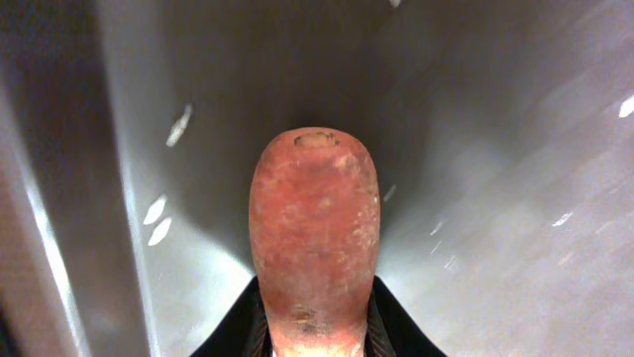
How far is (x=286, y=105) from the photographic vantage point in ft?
0.241

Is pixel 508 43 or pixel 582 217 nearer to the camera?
pixel 508 43

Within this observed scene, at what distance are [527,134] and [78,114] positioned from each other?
0.106 m

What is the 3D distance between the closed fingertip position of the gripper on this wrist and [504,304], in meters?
0.066

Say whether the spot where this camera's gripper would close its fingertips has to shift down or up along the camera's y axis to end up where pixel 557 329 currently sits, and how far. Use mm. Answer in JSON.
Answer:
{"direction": "down", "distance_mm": 21}

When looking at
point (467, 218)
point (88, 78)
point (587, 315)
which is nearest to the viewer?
point (88, 78)

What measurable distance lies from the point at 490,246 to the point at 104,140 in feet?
0.353

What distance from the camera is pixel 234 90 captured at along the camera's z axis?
7.1cm

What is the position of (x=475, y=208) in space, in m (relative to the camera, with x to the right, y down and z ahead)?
(0.044, 0.008, 0.089)

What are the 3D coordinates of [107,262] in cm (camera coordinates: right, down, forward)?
(-6.0, 2.4, 9.1)

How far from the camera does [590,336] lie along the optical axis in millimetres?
119

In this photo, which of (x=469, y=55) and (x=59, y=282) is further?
(x=59, y=282)

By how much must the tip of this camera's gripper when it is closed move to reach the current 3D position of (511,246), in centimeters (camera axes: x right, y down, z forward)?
(5.9, -1.3, 0.1)

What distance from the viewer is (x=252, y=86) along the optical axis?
0.071 meters

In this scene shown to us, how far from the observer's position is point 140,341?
0.353 ft

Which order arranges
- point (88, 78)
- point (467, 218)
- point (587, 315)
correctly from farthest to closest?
point (587, 315) → point (467, 218) → point (88, 78)

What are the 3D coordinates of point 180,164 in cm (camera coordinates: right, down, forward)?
(-3.4, -0.4, 7.8)

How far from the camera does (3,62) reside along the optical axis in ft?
0.215

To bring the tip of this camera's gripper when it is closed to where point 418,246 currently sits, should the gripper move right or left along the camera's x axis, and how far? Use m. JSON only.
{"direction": "right", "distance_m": 0.030}

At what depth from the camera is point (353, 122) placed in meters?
0.076

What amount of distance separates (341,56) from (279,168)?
2.8 cm

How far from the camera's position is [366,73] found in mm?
71

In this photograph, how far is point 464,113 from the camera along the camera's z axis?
76 millimetres

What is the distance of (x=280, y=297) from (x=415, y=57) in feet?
0.199

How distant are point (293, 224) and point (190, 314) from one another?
0.202 feet

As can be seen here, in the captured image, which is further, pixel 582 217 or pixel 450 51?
pixel 582 217

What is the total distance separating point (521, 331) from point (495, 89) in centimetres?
9.3
